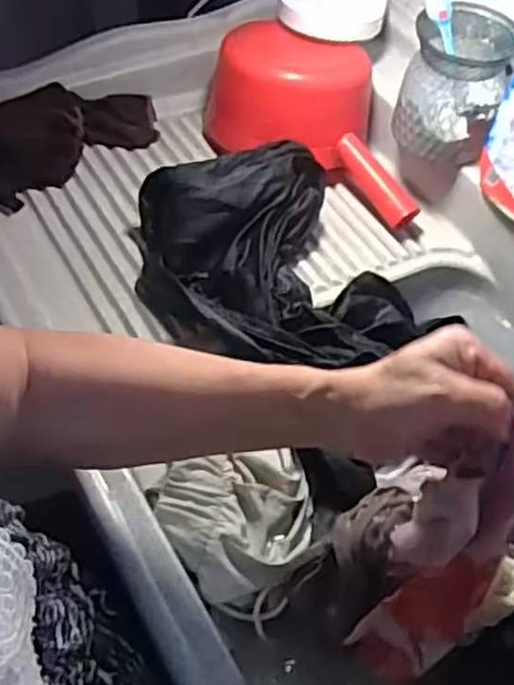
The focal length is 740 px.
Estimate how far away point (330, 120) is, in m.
0.749
